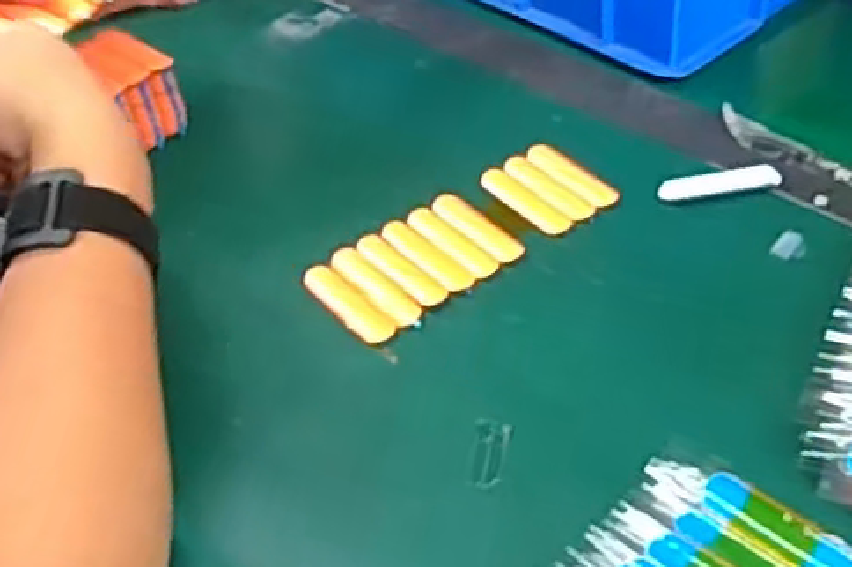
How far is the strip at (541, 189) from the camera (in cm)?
57.2
